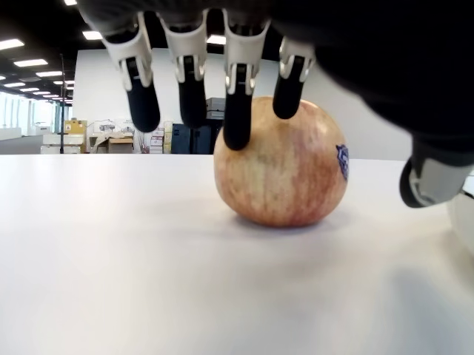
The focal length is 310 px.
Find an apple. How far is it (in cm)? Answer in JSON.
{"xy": [282, 174], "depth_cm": 14.5}
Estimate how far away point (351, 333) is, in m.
0.07
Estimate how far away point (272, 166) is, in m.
0.14
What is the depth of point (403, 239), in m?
0.15
